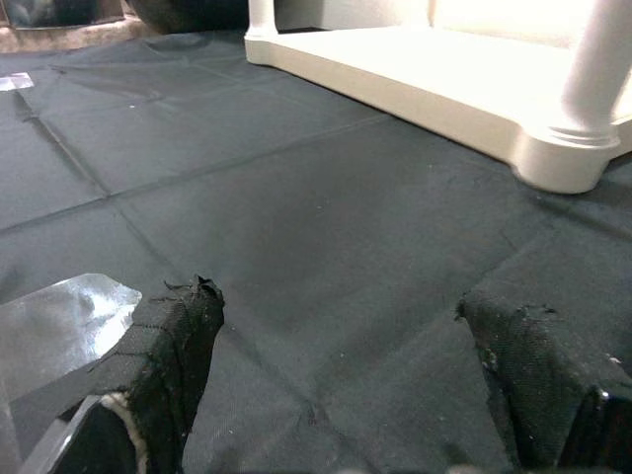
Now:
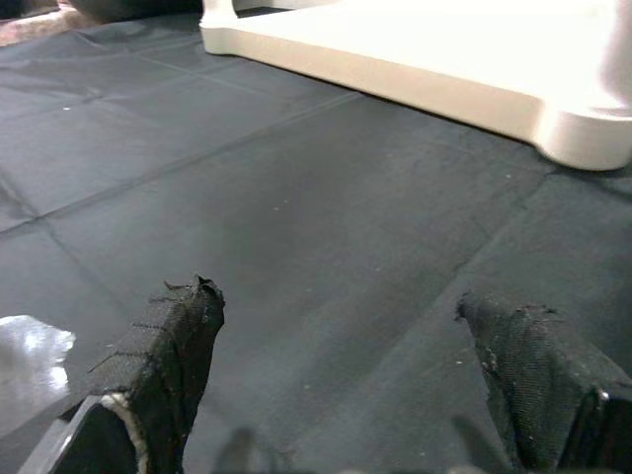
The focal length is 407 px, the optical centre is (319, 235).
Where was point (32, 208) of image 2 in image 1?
[104, 188]
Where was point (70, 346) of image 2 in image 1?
[138, 302]
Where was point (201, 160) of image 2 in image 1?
[252, 160]
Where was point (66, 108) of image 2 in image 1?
[132, 106]
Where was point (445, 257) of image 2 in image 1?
[473, 261]
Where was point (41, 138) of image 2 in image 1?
[110, 130]
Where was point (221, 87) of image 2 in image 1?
[271, 98]
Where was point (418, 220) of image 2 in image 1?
[449, 228]
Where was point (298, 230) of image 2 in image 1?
[339, 227]
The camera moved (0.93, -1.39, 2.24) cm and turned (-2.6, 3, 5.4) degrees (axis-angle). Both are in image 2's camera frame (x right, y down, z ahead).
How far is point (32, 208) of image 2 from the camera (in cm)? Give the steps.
Match in image 1: (104, 188)
Lens distortion: small
With the camera's turn undone = (104, 188) rotated by (2.6, -3, -5.4) degrees = (70, 190)
Shift in x = 70 - 32 = 38 px
Pixels from centre = 70 - 319 = -249 px
Depth = (focal length × move right - pixels from centre × move ahead) / shift = (407 × 0.93 - (-249) × 2.24) / 38 = (378.51 - (-557.76)) / 38 = 936.27 / 38 = 24.6 cm
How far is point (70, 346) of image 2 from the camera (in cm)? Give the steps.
Match in image 1: (138, 302)
Lens distortion: small
With the camera's turn undone = (138, 302) rotated by (2.6, -3, -5.4) degrees = (120, 303)
Shift in x = 120 - 70 = 50 px
Pixels from centre = 120 - 319 = -199 px
Depth = (focal length × move right - pixels from centre × move ahead) / shift = (407 × 0.93 - (-199) × 2.24) / 50 = (378.51 - (-445.76)) / 50 = 824.27 / 50 = 16.5 cm
